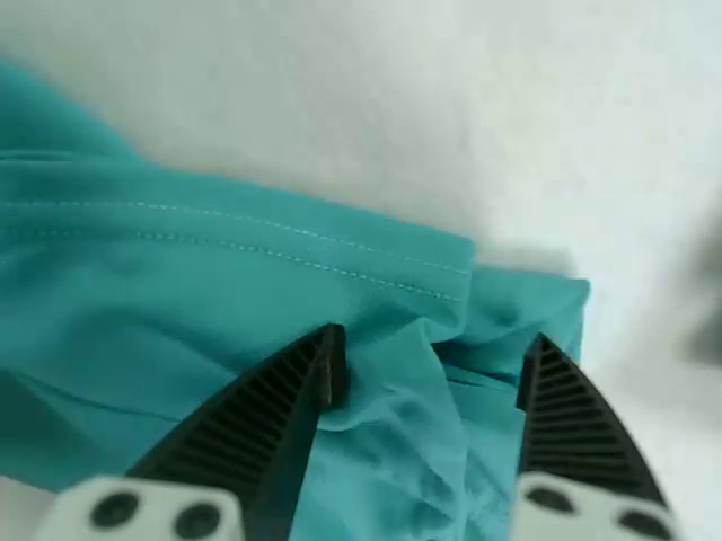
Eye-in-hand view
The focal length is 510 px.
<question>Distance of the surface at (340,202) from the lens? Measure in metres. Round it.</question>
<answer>approx. 0.13 m</answer>
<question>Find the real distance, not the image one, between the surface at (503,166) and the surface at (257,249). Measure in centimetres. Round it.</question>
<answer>approx. 7 cm</answer>
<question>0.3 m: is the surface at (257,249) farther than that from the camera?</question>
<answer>no</answer>
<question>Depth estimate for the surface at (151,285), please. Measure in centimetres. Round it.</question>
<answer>approx. 14 cm</answer>
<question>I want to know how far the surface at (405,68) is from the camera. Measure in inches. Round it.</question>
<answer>approx. 4 in</answer>
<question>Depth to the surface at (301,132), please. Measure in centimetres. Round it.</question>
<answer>approx. 12 cm</answer>
